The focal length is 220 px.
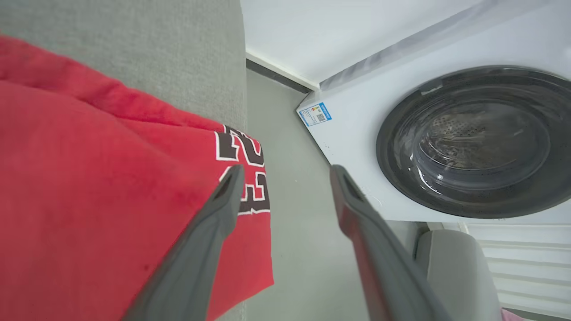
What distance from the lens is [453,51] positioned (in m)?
0.428

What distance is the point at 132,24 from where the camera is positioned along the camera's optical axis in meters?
0.157

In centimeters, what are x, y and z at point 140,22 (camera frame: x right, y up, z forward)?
(-10.9, 10.3, 16.2)

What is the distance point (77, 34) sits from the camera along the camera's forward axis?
0.130 metres

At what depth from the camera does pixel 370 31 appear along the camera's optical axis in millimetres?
566

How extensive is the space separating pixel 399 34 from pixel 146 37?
611 millimetres

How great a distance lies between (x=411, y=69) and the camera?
1.577 ft

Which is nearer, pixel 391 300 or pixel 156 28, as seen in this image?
pixel 391 300

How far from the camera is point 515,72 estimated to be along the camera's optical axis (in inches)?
14.87

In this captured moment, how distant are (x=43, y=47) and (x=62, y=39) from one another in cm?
1.1

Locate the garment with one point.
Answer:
(98, 191)

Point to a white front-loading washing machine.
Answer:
(463,142)

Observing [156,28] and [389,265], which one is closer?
[389,265]

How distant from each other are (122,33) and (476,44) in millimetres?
569

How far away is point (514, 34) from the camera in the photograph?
0.367 m

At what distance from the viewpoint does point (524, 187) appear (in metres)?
0.498

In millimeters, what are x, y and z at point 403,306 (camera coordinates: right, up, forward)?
(29, -36, 50)

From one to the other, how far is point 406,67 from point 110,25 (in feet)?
1.749
